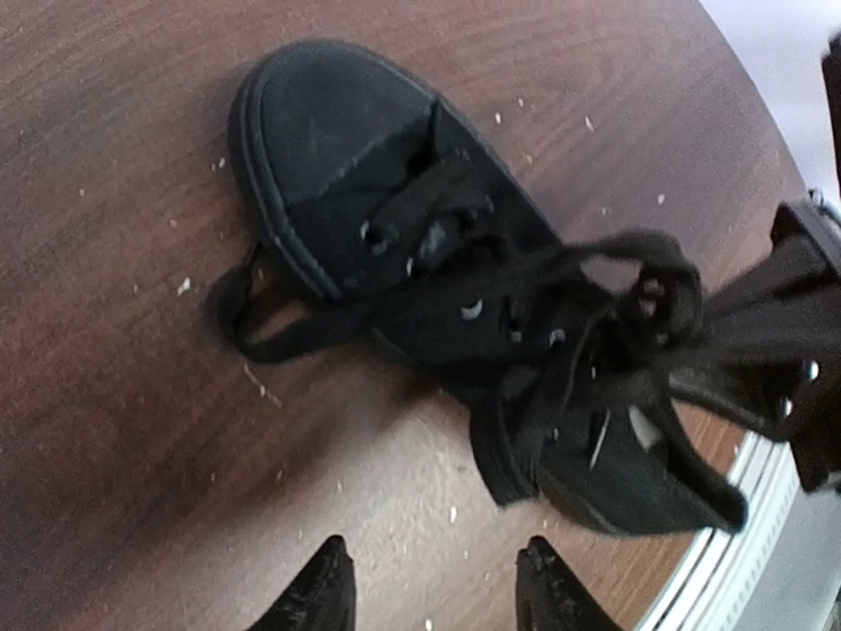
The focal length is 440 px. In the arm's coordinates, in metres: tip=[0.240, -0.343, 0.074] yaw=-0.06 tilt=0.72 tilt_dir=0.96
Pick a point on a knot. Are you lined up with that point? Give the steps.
Knot: pixel (653, 300)
Where the gripper would land if lowered vertically: (362, 503)
Gap right in the picture ≈ 0.061 m
Gap up in the picture ≈ 0.064 m
Picture right, in the arm's axes = (cos(yaw), sin(yaw)) = (cos(-0.06), sin(-0.06)) = (0.998, -0.060)
Picture up, in the arm's axes = (-sin(yaw), cos(yaw)) = (0.060, 0.998)
Move = gap right × picture right + gap up × picture up = 0.061 × (0.998, -0.060) + 0.064 × (0.060, 0.998) = (0.065, 0.060) m
Target = tip + move = (0.240, -0.343) + (0.065, 0.060) = (0.305, -0.283) m
Distance to move = √(0.065² + 0.060²) = 0.088 m
Lined up (within 0.02 m)? 0.088 ≥ 0.02, so no
